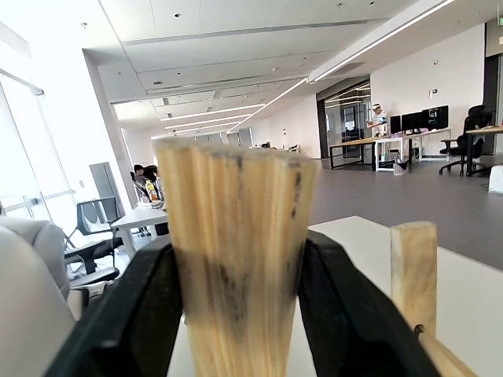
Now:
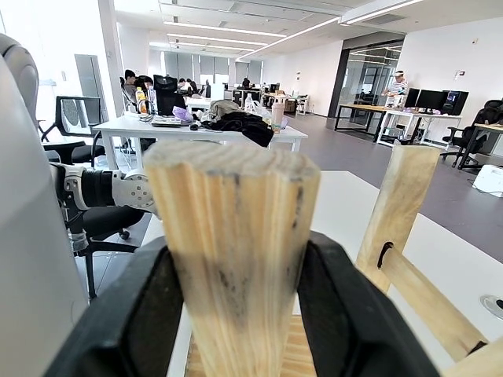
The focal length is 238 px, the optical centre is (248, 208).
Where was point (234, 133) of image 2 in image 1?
hidden
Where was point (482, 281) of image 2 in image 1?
out of view
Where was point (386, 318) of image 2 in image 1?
on the gripper
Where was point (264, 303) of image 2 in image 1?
moved
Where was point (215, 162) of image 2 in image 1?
moved
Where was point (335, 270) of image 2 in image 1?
on the gripper
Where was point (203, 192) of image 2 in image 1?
moved
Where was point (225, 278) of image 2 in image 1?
moved
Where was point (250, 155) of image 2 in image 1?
moved
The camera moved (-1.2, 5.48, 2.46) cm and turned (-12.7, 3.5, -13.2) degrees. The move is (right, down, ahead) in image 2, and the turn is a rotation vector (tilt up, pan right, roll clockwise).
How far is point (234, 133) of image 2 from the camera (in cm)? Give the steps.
In image 1: hidden, so can't triangulate
Depth ~ 133.8 cm
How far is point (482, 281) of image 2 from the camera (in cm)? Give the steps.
In image 1: out of view, so can't triangulate
Depth ~ 40.4 cm
